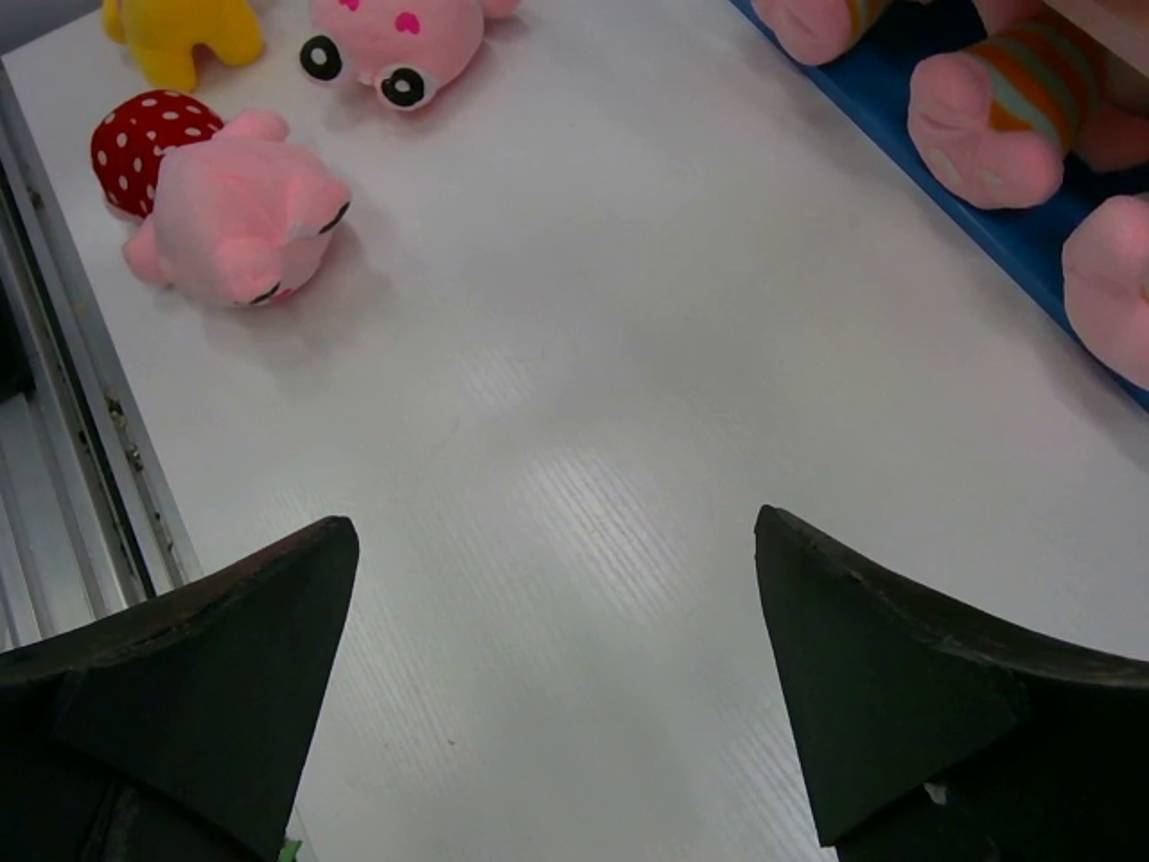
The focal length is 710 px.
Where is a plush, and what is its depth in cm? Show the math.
Position in the image: (404, 49)
Endpoints: (300, 55), (474, 55)
Size in the image = 474 - 300 = 174 px
True size ≈ 11.7 cm
Distance = focal length · true size / size in the image = 710 · 11.7 / 174 = 47.7 cm
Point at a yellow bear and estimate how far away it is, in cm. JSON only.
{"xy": [162, 31], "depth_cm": 50.9}
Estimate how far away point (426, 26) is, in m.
0.458
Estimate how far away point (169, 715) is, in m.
0.082
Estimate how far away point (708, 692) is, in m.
0.330
